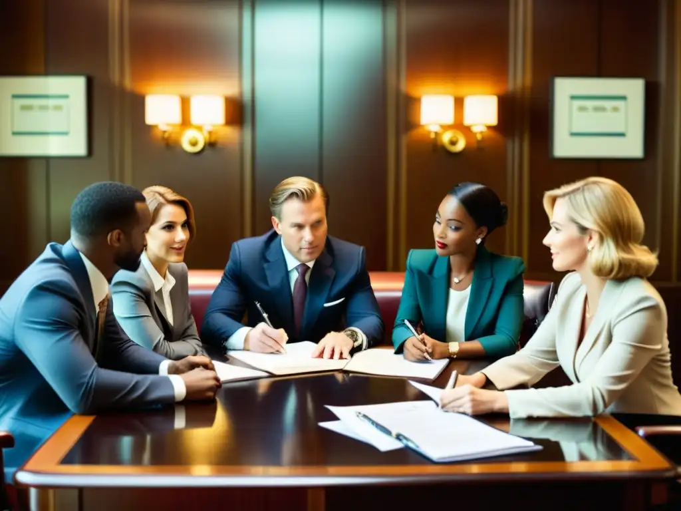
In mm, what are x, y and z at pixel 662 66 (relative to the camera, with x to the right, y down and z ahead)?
(2508, -1473, 5984)

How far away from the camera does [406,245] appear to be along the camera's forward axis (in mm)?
6152

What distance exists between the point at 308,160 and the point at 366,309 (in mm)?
2993

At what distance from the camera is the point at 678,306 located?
597 centimetres

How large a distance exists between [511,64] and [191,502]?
512 cm

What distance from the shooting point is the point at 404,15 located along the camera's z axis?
6.00 m

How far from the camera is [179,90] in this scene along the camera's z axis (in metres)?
6.01

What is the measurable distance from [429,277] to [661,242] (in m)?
3.70

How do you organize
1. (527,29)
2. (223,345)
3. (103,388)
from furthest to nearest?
(527,29)
(223,345)
(103,388)

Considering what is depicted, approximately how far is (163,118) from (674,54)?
3.96m

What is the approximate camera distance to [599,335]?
2158 millimetres

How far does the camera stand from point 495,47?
6016 millimetres

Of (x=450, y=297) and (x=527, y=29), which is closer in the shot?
(x=450, y=297)

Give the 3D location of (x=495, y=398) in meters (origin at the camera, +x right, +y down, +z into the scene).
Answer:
(0.39, 0.36, 1.93)

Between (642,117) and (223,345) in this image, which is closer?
(223,345)

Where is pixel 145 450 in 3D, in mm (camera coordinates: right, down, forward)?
(-416, 416, 1640)

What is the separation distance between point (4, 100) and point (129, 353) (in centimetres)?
436

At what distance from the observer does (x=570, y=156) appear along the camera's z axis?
6.03 metres

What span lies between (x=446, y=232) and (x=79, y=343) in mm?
1546

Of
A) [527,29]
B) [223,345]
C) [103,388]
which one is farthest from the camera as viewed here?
[527,29]

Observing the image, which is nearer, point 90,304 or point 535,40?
point 90,304

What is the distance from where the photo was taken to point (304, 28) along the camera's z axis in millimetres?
6039

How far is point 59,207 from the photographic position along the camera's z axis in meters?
6.08
